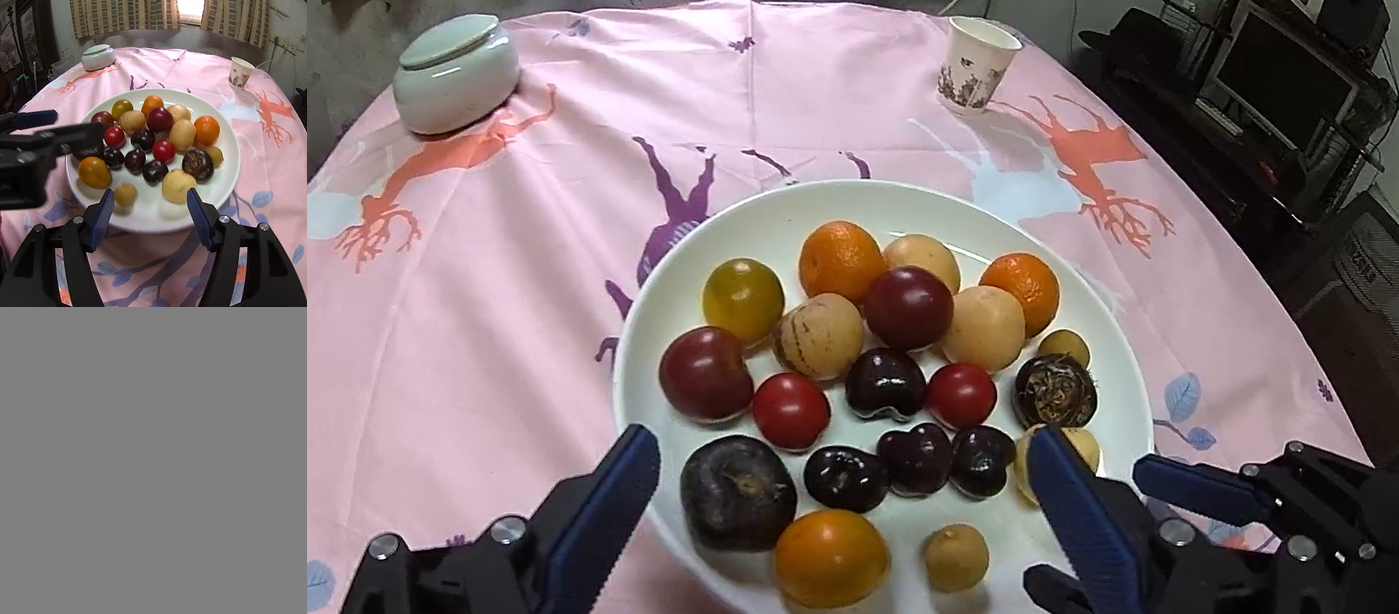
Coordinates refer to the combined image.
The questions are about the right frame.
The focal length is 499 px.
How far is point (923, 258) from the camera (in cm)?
25.2
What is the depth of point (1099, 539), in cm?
7.5
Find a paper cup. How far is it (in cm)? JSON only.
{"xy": [975, 63], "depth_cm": 40.7}
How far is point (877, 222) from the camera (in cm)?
29.3
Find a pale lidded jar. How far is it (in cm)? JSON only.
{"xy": [455, 76], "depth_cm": 30.7}
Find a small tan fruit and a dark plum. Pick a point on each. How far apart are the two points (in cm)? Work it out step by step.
Small tan fruit: at (956, 555), depth ~ 16.7 cm
Dark plum: at (846, 478), depth ~ 17.4 cm
Difference across the image ~ 5.2 cm
Depth difference = 17.4 - 16.7 = 0.7 cm
Distance = sqrt(difference across the image**2 + depth difference**2) = sqrt(5.2**2 + 0.7**2) = 5.2 cm
